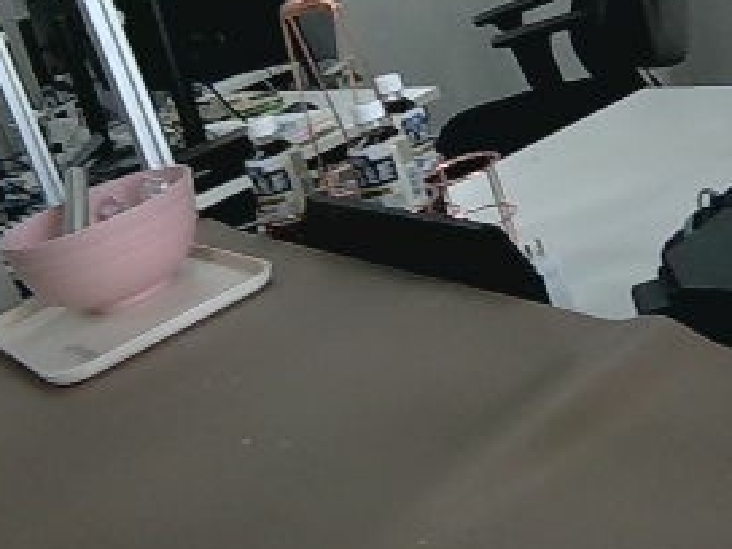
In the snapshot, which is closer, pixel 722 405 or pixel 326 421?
pixel 722 405

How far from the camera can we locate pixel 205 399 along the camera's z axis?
3.040 feet

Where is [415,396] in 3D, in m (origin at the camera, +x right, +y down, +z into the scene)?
(0.032, 0.077, 0.800)

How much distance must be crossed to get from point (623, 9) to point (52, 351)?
6.962 feet

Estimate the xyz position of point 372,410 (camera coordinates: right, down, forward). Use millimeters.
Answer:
(5, 86, 807)

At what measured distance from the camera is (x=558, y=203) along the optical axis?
4.608ft

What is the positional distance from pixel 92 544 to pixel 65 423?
23.3 cm

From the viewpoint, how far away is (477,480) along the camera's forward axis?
2.207 ft

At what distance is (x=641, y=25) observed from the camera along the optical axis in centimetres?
295.6

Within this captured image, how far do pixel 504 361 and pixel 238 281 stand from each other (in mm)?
436

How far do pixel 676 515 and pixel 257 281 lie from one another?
0.62 metres

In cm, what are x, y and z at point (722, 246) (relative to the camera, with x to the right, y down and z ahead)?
(22.9, -1.8, 79.0)

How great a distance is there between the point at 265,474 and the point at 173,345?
1.046 ft

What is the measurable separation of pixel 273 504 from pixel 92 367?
375mm

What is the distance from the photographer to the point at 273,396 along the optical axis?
0.89 m

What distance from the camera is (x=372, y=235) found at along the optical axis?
1094mm

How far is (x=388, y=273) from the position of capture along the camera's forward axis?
1050 millimetres

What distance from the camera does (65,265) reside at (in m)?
1.19

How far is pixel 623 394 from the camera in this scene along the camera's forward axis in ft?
2.29
